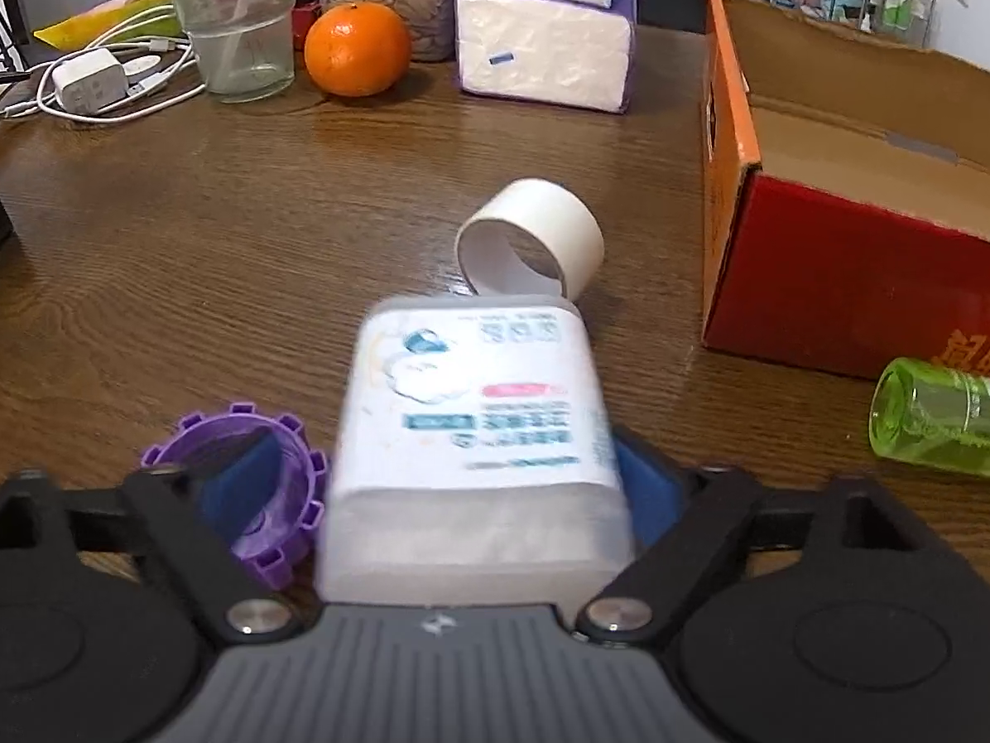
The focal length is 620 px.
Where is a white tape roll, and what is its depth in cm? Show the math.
Position in the image: (543, 211)
Endpoints: (457, 234), (603, 241)
Size in the image = sqrt((603 - 457)**2 + (241 - 234)**2) = 146 px
Real size ~ 4.7 cm
Distance from the camera = focal length * real size / size in the image = 620 * 4.7 / 146 = 20.0 cm
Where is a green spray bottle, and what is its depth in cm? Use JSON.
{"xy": [952, 420], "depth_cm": 13.5}
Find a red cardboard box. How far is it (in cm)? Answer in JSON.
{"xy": [856, 125], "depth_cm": 31.7}
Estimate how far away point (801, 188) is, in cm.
14.8
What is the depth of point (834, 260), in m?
0.155
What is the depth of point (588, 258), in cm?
19.2
